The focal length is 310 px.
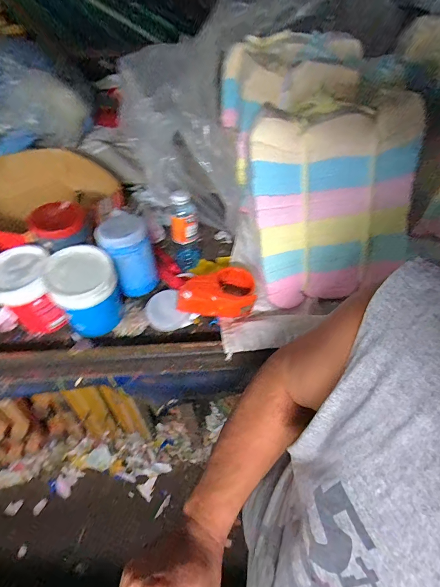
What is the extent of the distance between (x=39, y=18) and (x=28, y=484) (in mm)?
2139

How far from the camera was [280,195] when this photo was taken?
548 mm

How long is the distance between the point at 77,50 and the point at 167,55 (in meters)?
1.343

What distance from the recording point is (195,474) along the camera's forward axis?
50.00 inches

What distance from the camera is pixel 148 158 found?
27.17 inches

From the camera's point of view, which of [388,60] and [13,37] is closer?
[388,60]

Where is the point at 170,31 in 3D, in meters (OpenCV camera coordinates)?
(-0.236, -1.247, 1.488)

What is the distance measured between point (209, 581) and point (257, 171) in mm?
540

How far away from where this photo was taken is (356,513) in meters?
0.227

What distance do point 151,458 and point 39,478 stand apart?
0.464 metres

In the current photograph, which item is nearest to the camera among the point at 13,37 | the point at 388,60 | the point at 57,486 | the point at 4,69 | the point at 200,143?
the point at 200,143

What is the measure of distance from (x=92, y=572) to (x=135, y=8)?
93.35 inches

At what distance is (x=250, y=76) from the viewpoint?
597 mm

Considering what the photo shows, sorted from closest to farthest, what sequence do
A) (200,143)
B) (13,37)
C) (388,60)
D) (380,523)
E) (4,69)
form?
(380,523) < (200,143) < (388,60) < (4,69) < (13,37)

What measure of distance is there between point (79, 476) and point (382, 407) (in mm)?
1409

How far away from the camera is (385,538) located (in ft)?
0.682

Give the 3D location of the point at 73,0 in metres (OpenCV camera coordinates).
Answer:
(-0.681, -1.365, 1.459)

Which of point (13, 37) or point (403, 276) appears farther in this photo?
point (13, 37)

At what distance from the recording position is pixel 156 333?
624mm

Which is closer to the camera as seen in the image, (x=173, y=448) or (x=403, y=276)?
(x=403, y=276)

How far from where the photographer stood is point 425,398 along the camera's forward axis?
0.657 ft

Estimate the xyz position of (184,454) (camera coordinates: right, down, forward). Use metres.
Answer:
(-0.149, 0.670, 1.298)

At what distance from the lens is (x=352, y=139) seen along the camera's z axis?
0.519 m
